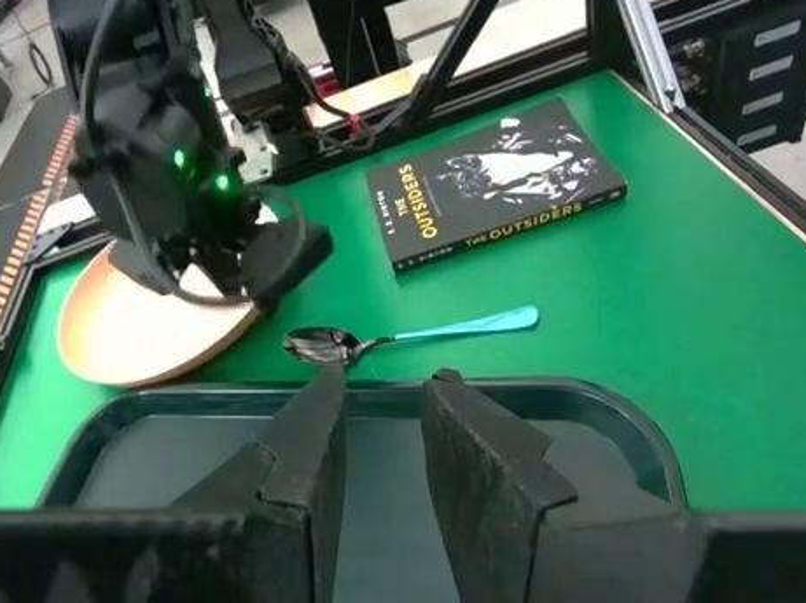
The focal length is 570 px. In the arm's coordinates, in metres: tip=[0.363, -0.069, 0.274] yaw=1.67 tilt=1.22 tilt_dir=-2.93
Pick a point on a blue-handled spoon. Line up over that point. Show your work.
Blue-handled spoon: pixel (448, 331)
Going straight down, the gripper lands: below the picture
Offset right in the picture: about 0.007 m
Offset up in the picture: about 0.273 m
Picture right, in the arm's axes = (cos(yaw), sin(yaw)) = (cos(1.67), sin(1.67)) = (-0.099, 0.995)
Picture up, in the arm's axes = (-sin(yaw), cos(yaw)) = (-0.995, -0.099)
Move = offset right * picture right + offset up * picture up = 0.007 * (-0.099, 0.995) + 0.273 * (-0.995, -0.099) = (-0.272, -0.020) m
Goal = tip + move = (0.363, -0.069) + (-0.272, -0.020) = (0.091, -0.089) m
Length of the move = sqrt((-0.272)^2 + (-0.020)^2) = 0.273 m
Lined up before moving (within 0.02 m)? 0.273 >= 0.02, so no
